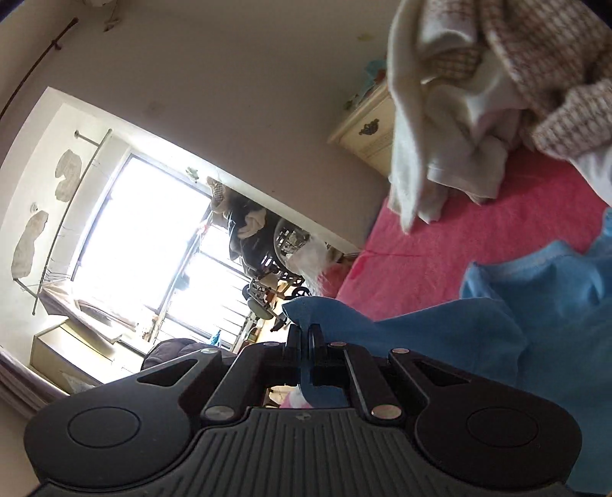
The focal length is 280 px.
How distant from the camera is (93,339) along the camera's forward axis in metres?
1.783

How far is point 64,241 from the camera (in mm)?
2178

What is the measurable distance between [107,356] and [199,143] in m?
1.748

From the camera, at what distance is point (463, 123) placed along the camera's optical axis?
22.4cm

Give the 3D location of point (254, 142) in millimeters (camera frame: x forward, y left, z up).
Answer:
(1290, 258, 598)

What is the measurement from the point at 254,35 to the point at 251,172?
0.815 meters

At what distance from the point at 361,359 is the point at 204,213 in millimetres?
3019

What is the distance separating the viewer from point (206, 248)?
2859 millimetres

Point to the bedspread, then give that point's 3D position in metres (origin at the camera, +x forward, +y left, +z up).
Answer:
[459,229], at (0.289, -0.171, 0.039)

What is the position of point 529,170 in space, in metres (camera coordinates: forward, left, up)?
(0.215, -0.227, 0.096)

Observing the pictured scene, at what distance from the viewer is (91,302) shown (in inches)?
85.39

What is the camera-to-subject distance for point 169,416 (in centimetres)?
5.2

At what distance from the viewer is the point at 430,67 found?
21.6cm

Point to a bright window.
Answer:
[153,229]

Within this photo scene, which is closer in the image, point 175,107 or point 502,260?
point 502,260

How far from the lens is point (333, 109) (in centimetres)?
134.2

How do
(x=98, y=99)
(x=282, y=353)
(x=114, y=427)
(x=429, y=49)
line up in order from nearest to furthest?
1. (x=114, y=427)
2. (x=282, y=353)
3. (x=429, y=49)
4. (x=98, y=99)

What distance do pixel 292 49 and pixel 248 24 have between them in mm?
292

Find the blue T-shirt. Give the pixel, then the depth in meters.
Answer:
(440,336), 0.154 meters

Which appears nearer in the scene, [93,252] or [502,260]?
[502,260]
